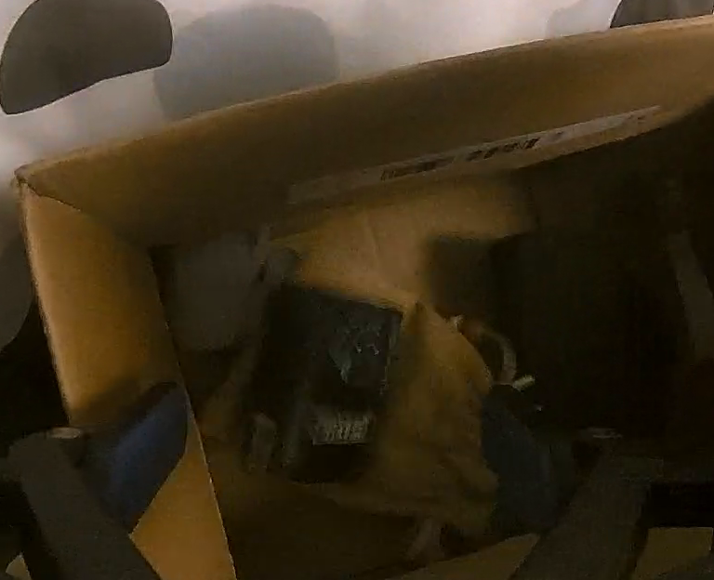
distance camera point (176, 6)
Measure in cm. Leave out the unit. 17.0
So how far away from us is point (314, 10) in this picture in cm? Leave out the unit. 18.2
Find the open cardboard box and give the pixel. (536, 85)
